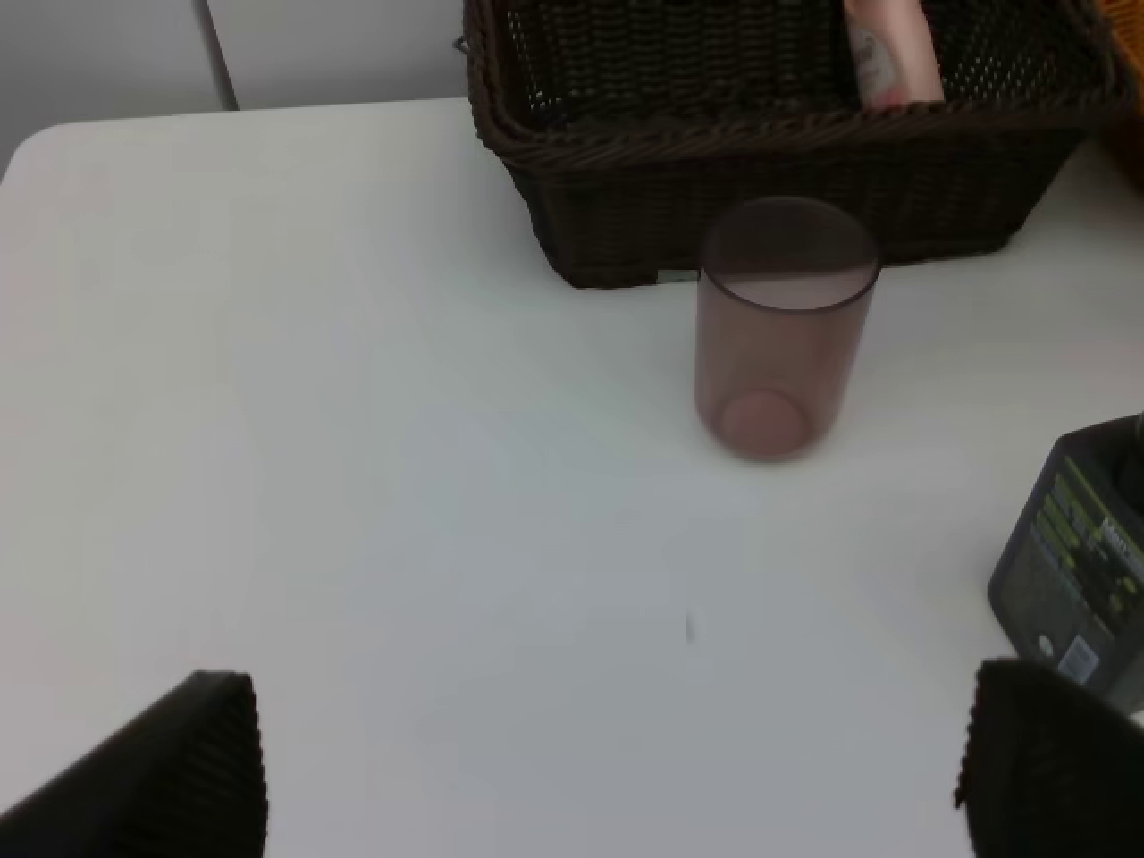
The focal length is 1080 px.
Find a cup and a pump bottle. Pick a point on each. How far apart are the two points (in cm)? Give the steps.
Cup: at (783, 333), depth ≈ 40.9 cm
Pump bottle: at (1080, 572), depth ≈ 36.3 cm
Difference across the image ≈ 12.2 cm
Depth difference = 40.9 - 36.3 = 4.6 cm
Total distance = √(difference across the image² + depth difference²) = √(12.2² + 4.6²) = 13.0 cm
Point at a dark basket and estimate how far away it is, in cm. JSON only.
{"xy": [626, 215], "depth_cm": 51.0}
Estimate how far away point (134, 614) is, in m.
0.44
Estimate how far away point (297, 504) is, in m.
0.47
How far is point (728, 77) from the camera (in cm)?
65.5
